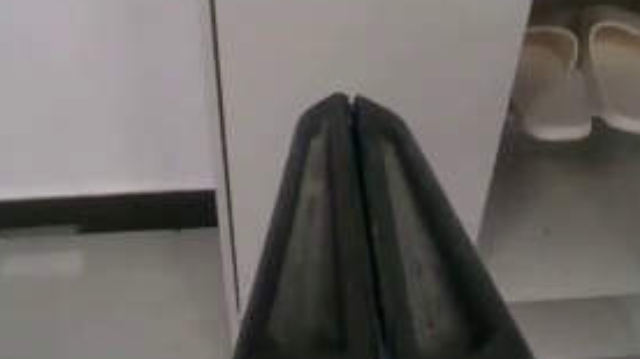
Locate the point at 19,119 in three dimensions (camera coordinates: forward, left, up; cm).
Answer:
(105.4, 42.5, 8.5)

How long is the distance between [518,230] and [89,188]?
639mm

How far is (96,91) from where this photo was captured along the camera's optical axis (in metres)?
1.039

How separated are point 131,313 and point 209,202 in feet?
0.690

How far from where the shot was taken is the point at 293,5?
649 millimetres

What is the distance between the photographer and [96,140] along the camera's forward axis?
1.099 meters

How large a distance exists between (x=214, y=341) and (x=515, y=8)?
2.130ft

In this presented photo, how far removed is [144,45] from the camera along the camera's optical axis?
39.31 inches

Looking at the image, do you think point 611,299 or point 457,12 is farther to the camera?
point 611,299

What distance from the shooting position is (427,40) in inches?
27.15

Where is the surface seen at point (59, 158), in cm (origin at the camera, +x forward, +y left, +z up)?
(111.5, 38.9, 3.1)

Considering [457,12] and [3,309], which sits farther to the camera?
[3,309]

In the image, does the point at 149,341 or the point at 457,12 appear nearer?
the point at 457,12

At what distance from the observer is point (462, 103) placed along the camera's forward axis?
74.4cm

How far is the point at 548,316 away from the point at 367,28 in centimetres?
60.7

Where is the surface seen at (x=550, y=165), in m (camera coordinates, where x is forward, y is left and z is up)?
(1.143, -0.343, 0.021)

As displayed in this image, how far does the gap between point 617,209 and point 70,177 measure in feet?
2.624

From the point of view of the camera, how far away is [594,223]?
106.3 cm

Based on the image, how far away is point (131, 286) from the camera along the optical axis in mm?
1144

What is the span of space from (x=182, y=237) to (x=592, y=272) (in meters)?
0.616

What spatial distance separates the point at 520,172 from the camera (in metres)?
1.134
